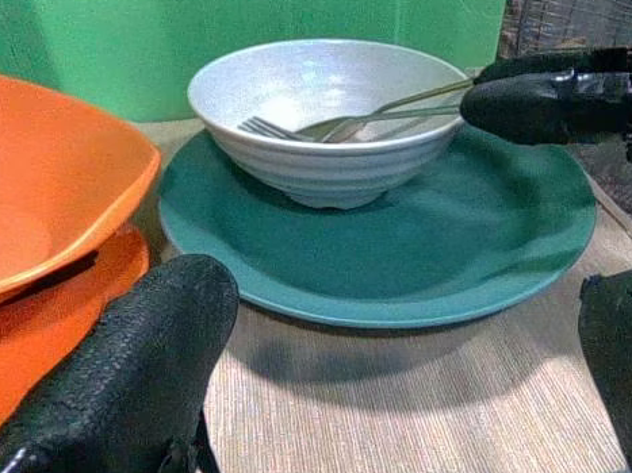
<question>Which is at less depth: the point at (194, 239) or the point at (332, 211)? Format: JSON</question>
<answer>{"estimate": "point at (194, 239)"}</answer>
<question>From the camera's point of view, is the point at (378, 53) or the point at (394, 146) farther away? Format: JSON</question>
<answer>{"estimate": "point at (378, 53)"}</answer>
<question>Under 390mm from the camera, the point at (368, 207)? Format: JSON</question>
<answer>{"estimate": true}</answer>
